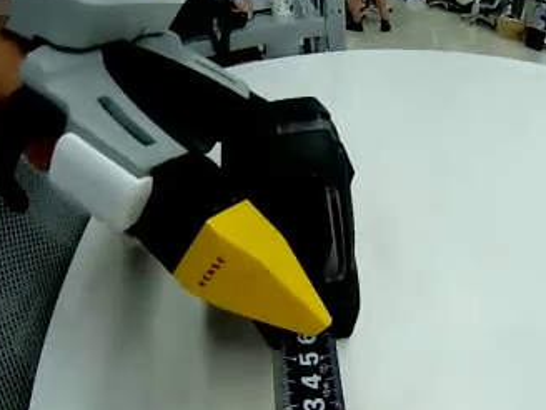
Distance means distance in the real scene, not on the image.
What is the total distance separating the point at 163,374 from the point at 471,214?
0.627ft

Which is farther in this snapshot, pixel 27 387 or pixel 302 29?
pixel 302 29

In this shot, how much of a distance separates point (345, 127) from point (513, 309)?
0.633 ft

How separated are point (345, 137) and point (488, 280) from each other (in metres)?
0.158

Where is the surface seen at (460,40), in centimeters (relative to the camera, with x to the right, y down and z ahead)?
(189.0, -187.1, 312.6)

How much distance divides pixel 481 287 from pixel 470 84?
29.5 cm

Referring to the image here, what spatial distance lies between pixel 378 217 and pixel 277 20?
92.1 centimetres

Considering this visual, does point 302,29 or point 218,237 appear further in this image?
point 302,29

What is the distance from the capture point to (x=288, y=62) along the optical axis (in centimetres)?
44.6

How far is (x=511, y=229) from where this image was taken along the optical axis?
17.5 cm

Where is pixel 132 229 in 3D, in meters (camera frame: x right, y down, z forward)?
(-0.045, 0.006, 0.107)

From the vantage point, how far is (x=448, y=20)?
391.0 centimetres

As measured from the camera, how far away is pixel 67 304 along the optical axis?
0.187m

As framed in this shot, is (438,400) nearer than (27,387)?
Yes

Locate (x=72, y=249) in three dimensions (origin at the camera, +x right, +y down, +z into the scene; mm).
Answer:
(-155, 26, 241)

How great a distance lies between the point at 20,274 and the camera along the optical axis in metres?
0.196

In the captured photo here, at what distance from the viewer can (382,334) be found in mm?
141

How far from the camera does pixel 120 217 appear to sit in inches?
3.88

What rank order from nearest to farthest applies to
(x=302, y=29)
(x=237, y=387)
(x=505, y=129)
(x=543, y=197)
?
(x=237, y=387), (x=543, y=197), (x=505, y=129), (x=302, y=29)

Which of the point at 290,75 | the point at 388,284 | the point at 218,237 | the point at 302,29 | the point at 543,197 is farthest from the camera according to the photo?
the point at 302,29

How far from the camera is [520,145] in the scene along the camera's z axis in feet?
0.796

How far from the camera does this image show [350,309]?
132 millimetres

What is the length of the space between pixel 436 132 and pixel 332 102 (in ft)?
0.343
